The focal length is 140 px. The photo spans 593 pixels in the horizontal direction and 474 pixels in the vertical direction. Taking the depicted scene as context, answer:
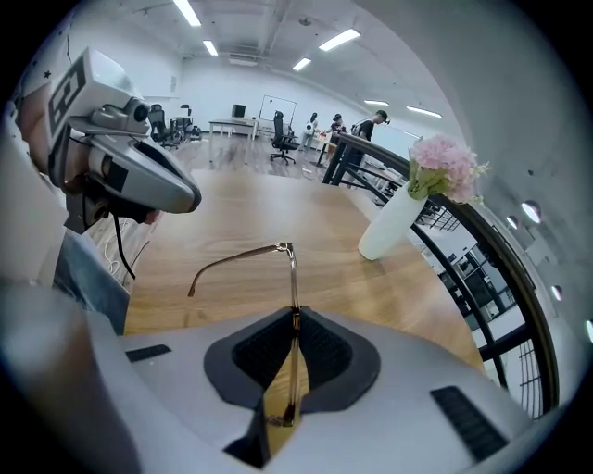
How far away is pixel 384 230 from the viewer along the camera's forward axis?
0.273 m

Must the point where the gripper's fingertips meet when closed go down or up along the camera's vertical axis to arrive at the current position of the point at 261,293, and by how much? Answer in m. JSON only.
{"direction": "down", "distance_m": 0.030}

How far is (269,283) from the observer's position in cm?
21.5

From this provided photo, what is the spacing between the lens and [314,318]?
90 mm

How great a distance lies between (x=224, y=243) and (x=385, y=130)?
586.4cm

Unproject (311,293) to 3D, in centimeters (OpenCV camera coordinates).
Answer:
(2.4, 9.2, 22.3)

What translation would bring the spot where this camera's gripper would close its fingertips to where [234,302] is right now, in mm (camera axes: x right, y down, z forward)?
(-81, 38, 72)

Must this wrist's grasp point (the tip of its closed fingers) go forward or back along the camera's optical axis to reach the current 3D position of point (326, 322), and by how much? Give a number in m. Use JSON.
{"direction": "back", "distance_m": 0.025}

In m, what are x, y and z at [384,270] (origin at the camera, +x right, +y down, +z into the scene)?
(0.216, 0.082, 0.311)

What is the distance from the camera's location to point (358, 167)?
3.781 feet

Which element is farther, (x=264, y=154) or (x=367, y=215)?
(x=264, y=154)

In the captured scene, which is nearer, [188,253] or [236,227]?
[188,253]

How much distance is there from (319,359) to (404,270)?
390 millimetres

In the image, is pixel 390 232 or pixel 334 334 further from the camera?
pixel 390 232

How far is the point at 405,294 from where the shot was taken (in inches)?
10.71

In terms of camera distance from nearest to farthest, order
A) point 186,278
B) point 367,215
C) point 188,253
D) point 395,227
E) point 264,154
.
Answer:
point 186,278 < point 188,253 < point 395,227 < point 367,215 < point 264,154

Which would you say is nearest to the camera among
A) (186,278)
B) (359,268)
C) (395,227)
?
(186,278)

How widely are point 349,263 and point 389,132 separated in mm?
5631

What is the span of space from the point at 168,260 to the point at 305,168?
3.592 meters

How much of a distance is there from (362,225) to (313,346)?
430mm

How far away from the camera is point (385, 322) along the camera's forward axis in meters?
0.212

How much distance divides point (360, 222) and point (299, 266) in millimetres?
304

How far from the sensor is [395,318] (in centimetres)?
22.3

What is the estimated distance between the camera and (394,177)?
205.0 cm

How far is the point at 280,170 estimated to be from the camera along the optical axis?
2.709 meters

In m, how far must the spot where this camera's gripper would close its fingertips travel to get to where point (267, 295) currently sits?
0.106

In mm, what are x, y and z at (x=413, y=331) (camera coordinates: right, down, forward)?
(240, 194, 206)
